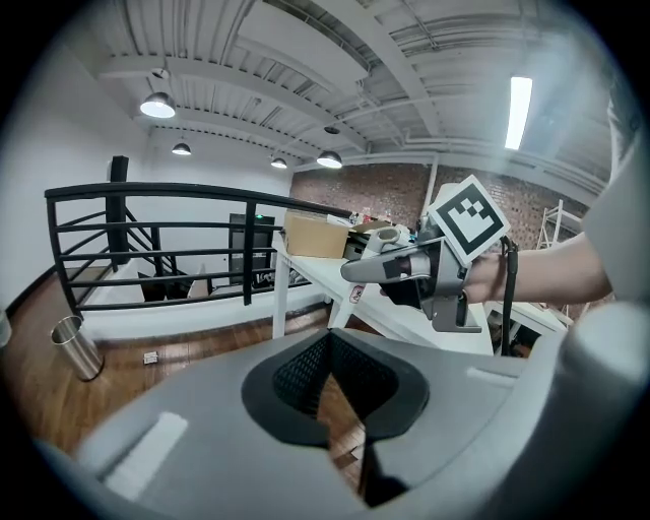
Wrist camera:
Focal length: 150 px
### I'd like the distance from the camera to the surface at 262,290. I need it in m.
Estimated at 1.229 meters.

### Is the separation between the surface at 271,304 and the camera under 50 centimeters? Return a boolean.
False

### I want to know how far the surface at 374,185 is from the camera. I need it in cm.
Maybe 347.9 centimeters.

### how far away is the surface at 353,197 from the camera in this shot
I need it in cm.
I'd say 395.9 centimeters.

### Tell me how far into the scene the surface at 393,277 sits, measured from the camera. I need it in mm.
Maybe 168 millimeters.

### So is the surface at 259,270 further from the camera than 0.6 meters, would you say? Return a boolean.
True

